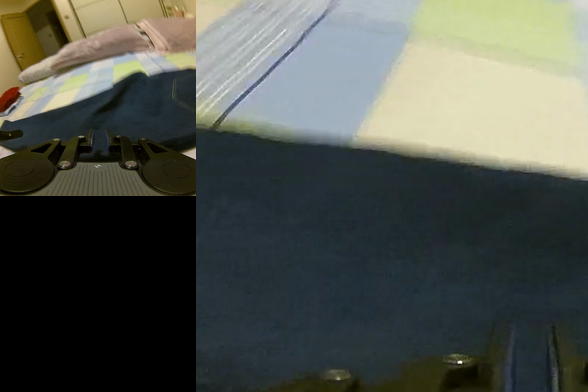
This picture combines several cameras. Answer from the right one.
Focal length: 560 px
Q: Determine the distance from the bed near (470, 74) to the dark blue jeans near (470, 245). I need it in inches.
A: 8.2 in
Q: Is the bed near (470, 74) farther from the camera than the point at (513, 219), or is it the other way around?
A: The bed near (470, 74)
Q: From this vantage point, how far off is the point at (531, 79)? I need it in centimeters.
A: 42.7 cm
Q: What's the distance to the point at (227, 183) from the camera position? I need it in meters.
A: 0.264 m
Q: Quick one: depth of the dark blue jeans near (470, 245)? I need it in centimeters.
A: 24.9 cm
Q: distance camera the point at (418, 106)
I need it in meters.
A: 0.372 m
